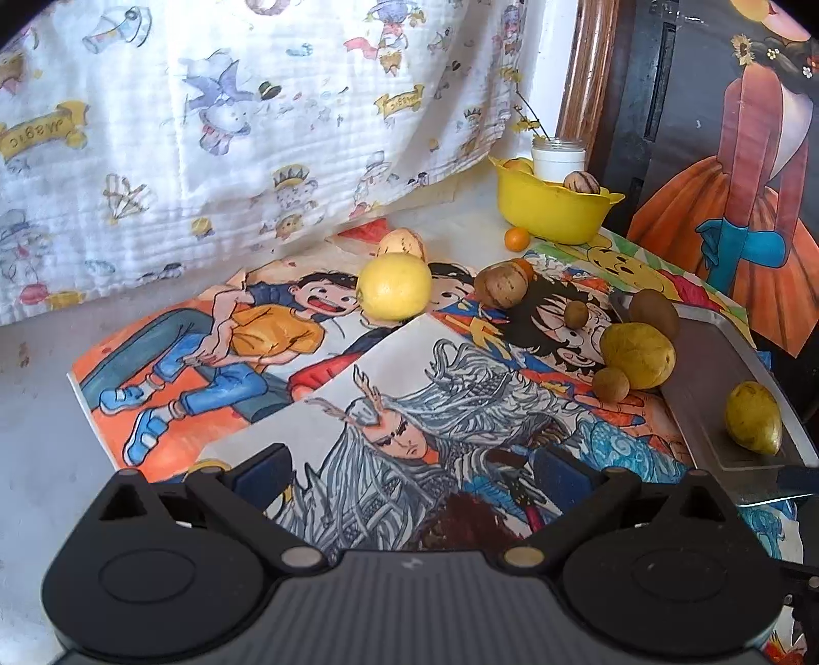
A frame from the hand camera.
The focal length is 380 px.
The range from the camera to the lemon at (393, 286) is 278 mm.
In this image, the depth of the patterned white cloth at (229, 127) is roughly 196 mm.
The estimated width of the lemon at (393, 286) is 59 mm.
Along the camera's viewing axis, the yellow-green round fruit at (638, 355) is 251 mm out.
